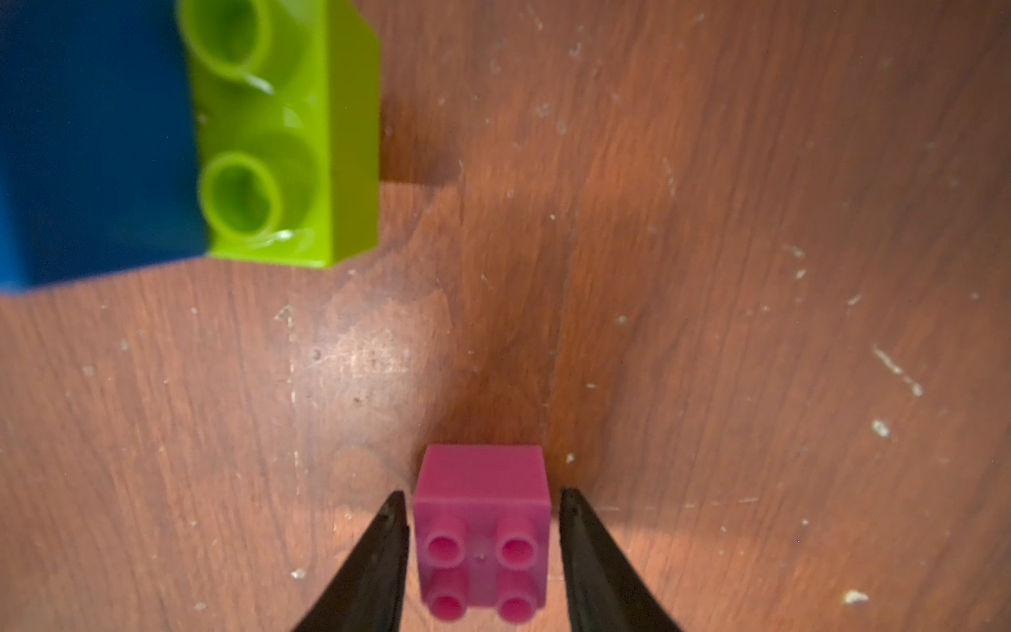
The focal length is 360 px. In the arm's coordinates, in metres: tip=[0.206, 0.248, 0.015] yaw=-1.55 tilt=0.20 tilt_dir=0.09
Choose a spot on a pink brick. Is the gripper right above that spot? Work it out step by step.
Pink brick: pixel (480, 540)
Spot straight below the gripper: (490, 512)
Offset right in the picture ~ -0.002 m
Offset up in the picture ~ 0.003 m
Picture right, in the arm's axes = (cos(yaw), sin(yaw)) = (cos(-1.55), sin(-1.55)) = (0.021, -1.000)
Picture up, in the arm's axes = (-sin(yaw), cos(yaw)) = (1.000, 0.021)
Move = offset right * picture right + offset up * picture up = -0.002 * (0.021, -1.000) + 0.003 * (1.000, 0.021) = (0.003, 0.002) m
Target = tip + move = (0.206, 0.248) + (0.003, 0.002) = (0.209, 0.250) m
Distance to move = sqrt(0.003**2 + 0.002**2) = 0.004 m
Lined up (within 0.02 m)? 0.004 < 0.02, so yes
